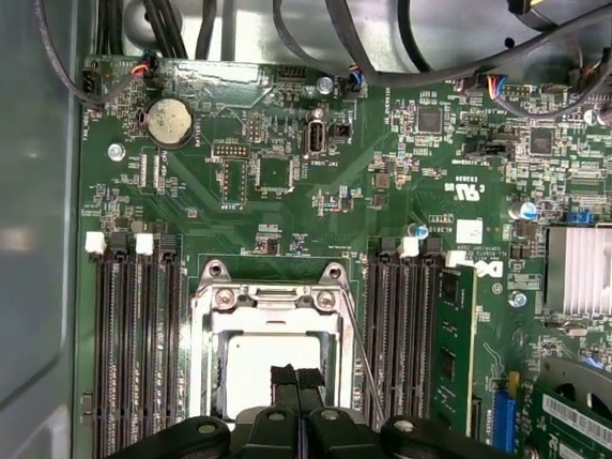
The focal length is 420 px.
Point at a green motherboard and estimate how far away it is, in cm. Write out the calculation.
Position in the image: (263, 196)
Opposite edges: (77, 263), (545, 263)
Span in pixels = 545 - 77 = 468 px
Physical span: about 22.5 cm
Depth = focal length * physical span / span in pixels = 420 * 22.5 / 468 = 20.2 cm
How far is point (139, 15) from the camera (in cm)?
20.6
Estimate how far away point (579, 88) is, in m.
0.205
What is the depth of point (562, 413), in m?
0.169
